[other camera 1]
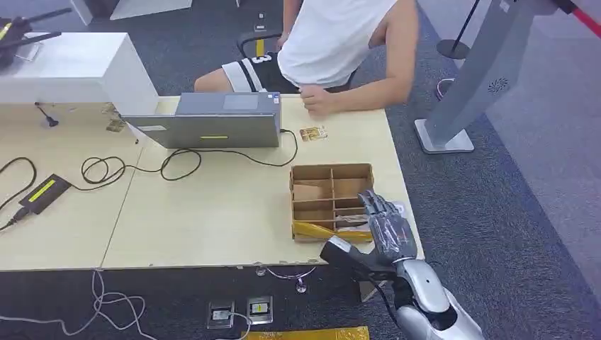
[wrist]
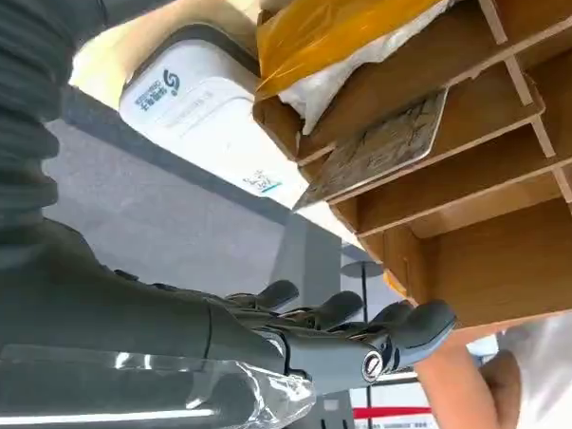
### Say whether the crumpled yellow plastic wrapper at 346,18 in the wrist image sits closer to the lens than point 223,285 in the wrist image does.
Yes.

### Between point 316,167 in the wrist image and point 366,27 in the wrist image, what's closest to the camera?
Point 366,27 in the wrist image.

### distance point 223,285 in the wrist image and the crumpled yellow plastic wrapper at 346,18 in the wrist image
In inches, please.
104.8 in.

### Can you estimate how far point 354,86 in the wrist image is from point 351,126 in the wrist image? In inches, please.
0.8 in.

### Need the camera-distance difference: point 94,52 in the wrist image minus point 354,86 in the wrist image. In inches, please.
2.5 in.

